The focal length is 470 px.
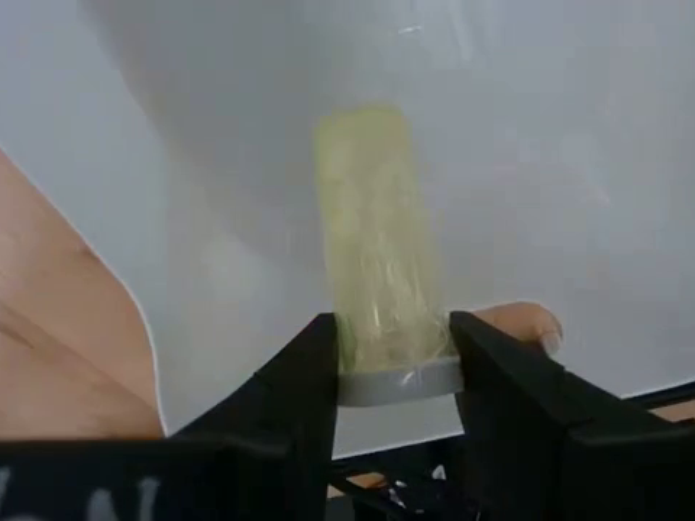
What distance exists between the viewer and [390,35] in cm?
12.3

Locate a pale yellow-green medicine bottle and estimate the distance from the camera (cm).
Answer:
(381,248), 10.0 cm

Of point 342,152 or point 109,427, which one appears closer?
point 342,152

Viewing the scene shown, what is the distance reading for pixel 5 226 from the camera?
15.5cm

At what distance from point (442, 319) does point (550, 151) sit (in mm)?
91

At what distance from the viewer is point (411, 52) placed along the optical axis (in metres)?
0.127

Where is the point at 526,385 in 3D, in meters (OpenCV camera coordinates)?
(0.028, 0.019, 0.073)

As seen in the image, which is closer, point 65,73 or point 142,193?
point 65,73

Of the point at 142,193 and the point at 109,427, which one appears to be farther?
the point at 109,427

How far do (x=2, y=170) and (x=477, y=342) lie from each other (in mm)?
143

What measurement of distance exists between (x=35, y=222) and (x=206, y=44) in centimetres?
8.6

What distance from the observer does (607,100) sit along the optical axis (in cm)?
14.6

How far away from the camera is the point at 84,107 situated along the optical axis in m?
0.129

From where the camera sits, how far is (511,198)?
0.556 ft

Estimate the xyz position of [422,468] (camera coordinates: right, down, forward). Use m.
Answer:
(0.044, 0.122, 0.277)

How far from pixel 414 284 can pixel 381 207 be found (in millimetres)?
18

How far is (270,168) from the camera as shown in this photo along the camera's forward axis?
0.148m

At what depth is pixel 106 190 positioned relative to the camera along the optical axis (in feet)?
0.486
